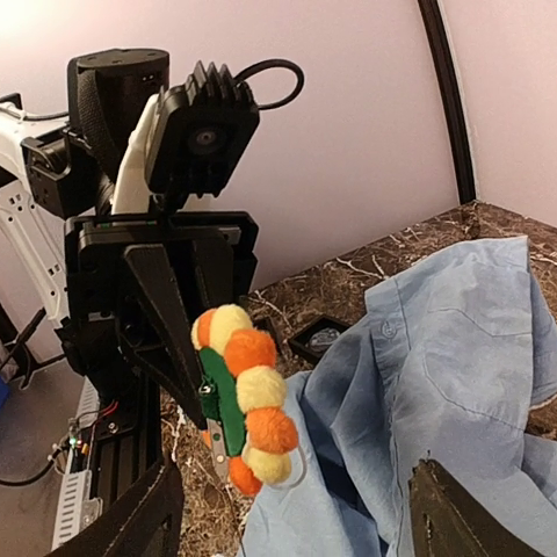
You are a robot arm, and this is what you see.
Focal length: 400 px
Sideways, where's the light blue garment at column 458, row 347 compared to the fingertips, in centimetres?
11.1 cm to the right
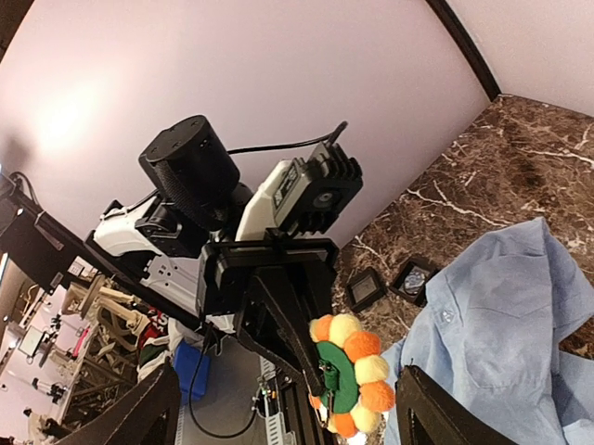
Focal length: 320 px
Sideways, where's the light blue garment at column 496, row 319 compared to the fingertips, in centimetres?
19.1 cm to the right
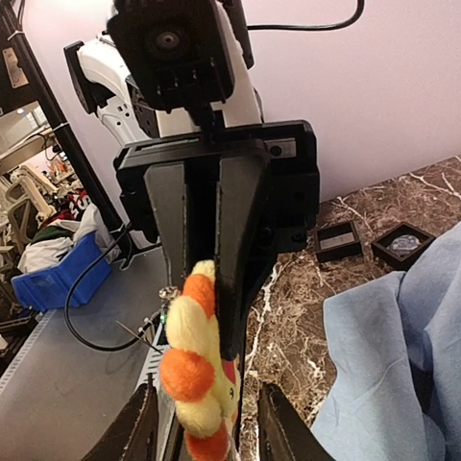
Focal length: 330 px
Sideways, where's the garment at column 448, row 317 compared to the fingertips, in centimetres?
17.5 cm to the right
